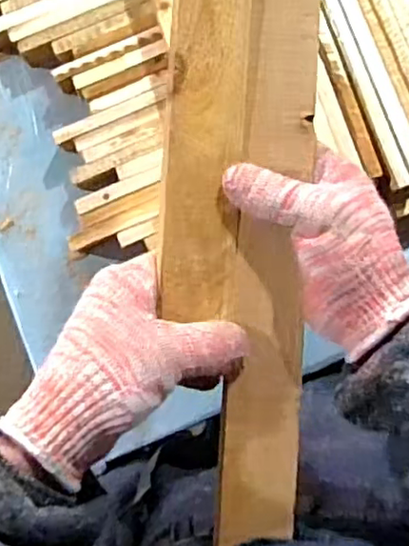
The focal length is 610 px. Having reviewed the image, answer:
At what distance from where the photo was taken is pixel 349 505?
526 mm

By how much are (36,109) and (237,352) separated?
47.2 centimetres

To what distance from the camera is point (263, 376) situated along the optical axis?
411 millimetres

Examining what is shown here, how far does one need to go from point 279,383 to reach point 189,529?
14.6 centimetres

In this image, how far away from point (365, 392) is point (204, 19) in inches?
9.32

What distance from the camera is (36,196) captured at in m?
0.723

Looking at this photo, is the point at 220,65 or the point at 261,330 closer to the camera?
the point at 220,65

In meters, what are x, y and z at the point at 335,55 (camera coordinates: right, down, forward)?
(0.142, -0.236, 0.635)

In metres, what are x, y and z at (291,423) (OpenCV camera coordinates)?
(0.054, 0.091, 0.419)

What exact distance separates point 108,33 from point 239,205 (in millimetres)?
404

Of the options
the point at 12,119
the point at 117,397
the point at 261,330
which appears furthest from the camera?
the point at 12,119

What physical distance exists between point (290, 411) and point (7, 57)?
1.815ft

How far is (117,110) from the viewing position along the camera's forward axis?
674 mm

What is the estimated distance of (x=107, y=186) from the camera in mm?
684

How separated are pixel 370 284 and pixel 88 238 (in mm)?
393

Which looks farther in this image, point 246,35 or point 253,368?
point 253,368

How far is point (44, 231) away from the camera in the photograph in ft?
2.379

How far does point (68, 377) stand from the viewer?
34.4cm

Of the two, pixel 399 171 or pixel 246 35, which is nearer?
pixel 246 35

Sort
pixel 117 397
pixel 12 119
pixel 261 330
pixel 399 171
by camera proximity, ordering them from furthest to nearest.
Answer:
1. pixel 12 119
2. pixel 399 171
3. pixel 261 330
4. pixel 117 397

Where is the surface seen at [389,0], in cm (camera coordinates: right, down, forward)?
(20.5, -30.0, 63.6)

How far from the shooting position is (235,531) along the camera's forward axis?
0.416m

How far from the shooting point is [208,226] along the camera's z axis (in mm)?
384
